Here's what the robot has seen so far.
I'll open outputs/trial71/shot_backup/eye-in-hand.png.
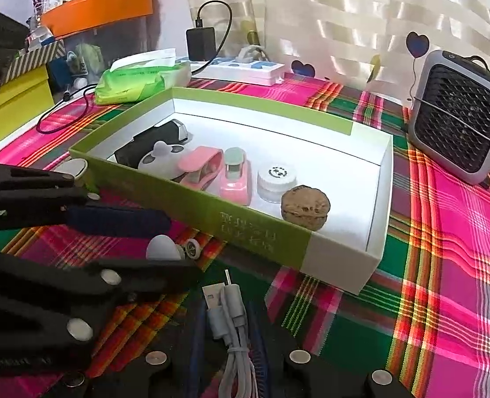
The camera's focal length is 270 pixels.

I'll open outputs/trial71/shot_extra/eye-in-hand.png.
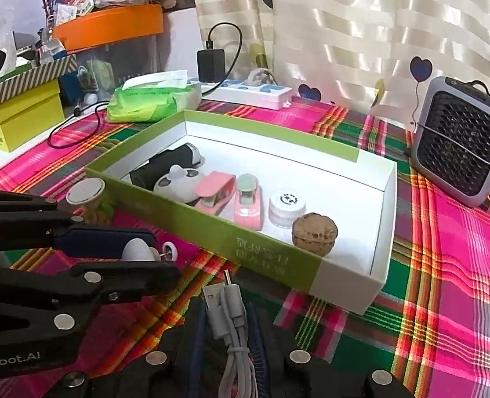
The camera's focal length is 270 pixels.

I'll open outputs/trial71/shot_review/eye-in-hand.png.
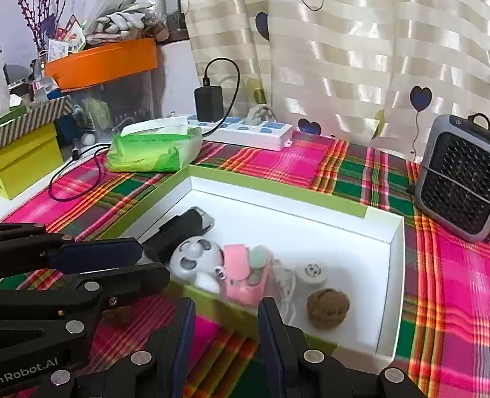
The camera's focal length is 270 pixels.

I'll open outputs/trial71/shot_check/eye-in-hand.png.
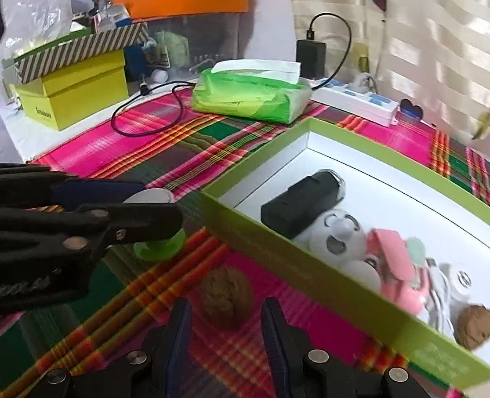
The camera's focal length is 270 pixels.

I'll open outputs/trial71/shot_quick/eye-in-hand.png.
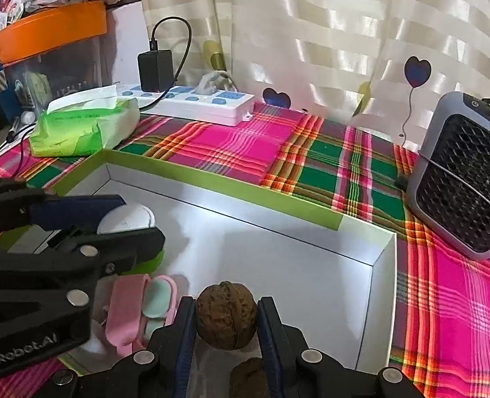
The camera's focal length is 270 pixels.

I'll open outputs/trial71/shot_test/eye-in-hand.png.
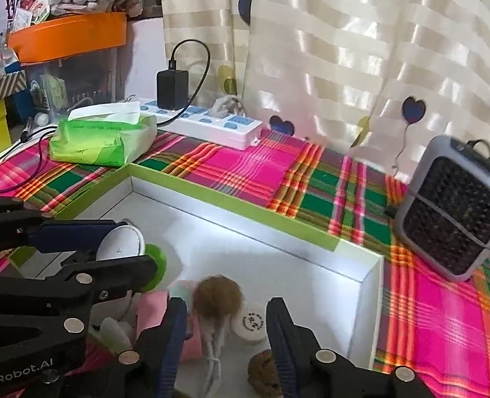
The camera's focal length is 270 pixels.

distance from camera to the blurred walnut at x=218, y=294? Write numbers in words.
One hundred fifty-six millimetres.
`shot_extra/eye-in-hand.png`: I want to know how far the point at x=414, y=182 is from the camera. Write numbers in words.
Two hundred seventy-seven millimetres.
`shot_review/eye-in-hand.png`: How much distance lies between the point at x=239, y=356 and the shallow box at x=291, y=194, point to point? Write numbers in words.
One hundred sixty-six millimetres.
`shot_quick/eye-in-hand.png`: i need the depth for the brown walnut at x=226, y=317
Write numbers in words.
Ninety-nine millimetres.
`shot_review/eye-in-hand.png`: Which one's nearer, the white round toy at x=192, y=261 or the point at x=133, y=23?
The white round toy at x=192, y=261.
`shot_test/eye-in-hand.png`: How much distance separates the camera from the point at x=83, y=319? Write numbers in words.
Seventy-seven millimetres.
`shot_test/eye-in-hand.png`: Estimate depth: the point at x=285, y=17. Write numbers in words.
Three hundred thirty-three millimetres.
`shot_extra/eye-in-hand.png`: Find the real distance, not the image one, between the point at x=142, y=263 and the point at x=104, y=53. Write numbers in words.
Five hundred fifty-four millimetres.
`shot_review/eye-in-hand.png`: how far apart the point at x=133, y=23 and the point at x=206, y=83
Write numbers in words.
Two hundred twelve millimetres.
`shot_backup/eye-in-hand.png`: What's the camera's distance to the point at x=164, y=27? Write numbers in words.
Five hundred fifty-two millimetres.
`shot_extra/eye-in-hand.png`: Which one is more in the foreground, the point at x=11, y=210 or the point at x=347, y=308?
The point at x=11, y=210.
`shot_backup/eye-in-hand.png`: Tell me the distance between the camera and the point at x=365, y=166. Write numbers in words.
Two hundred thirty-three millimetres.
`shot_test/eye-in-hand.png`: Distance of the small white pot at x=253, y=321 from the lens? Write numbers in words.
One hundred fifty-one millimetres.
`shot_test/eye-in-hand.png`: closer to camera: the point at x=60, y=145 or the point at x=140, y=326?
The point at x=140, y=326.
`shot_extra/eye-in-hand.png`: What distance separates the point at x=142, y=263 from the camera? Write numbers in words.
One hundred fifteen millimetres.
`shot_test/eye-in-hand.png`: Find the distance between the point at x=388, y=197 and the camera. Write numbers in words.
Three hundred fifty-two millimetres.
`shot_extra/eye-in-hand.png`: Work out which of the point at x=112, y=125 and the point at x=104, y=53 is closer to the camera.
The point at x=112, y=125.
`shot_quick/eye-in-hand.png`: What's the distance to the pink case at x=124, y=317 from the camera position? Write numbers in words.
One hundred thirteen millimetres.
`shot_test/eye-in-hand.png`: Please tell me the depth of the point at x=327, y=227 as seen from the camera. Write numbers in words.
Two hundred seventy-one millimetres.
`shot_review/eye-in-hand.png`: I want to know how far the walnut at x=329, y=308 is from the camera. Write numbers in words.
One hundred sixty-five millimetres.
